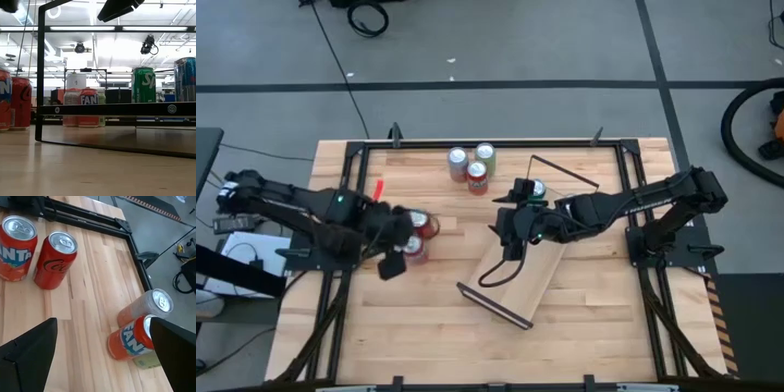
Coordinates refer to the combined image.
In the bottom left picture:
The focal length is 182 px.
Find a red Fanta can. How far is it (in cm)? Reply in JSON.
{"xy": [133, 338], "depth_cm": 31.9}
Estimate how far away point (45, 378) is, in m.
0.09
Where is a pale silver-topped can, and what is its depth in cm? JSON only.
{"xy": [148, 307], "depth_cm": 36.0}
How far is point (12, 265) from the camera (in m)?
0.33
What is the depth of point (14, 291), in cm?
36.6
